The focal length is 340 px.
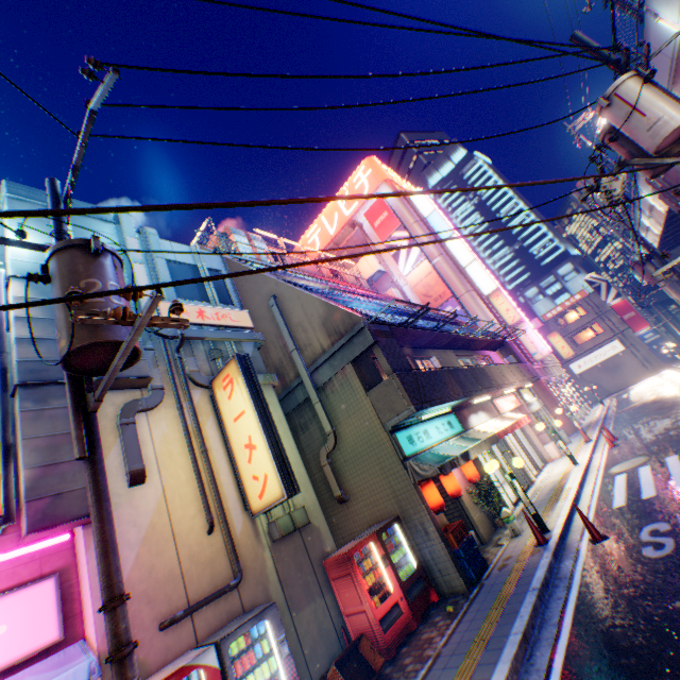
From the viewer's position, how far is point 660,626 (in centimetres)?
464

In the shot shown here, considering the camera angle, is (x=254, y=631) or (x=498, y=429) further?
(x=498, y=429)

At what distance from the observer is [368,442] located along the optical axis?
33.4ft

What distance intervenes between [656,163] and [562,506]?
9566 mm

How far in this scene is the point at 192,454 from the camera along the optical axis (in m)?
7.40

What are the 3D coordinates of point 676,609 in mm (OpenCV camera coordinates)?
(4733, 3791, 4785)

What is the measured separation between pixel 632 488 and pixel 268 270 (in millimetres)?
12416

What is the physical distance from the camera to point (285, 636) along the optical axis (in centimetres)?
581

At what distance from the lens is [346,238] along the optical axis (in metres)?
38.8

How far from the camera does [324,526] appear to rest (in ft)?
28.6

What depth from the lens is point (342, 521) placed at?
35.1ft

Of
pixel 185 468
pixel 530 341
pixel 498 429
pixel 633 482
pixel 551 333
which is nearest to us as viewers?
pixel 185 468

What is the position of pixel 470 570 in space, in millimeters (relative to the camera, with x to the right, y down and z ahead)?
(3263, 5767, 8523)

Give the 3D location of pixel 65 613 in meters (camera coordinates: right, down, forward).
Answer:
(-4.33, 4.31, 5.36)

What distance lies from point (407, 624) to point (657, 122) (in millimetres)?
11540

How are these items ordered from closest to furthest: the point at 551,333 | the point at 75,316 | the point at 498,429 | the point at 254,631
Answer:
the point at 75,316
the point at 254,631
the point at 498,429
the point at 551,333

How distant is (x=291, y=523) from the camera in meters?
7.77

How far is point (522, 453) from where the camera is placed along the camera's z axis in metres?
19.7

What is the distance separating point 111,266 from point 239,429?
454 cm

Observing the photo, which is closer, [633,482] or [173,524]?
[173,524]

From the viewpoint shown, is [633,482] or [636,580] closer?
[636,580]

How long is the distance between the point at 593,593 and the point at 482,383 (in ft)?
29.1

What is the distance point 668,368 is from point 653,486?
133 feet
